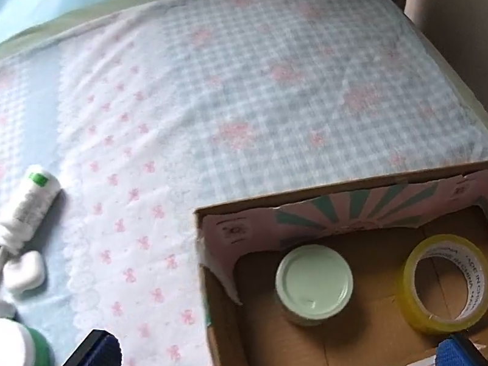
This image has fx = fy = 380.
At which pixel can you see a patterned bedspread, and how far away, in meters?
(219, 99), 0.466 m
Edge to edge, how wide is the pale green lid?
around 0.071 m
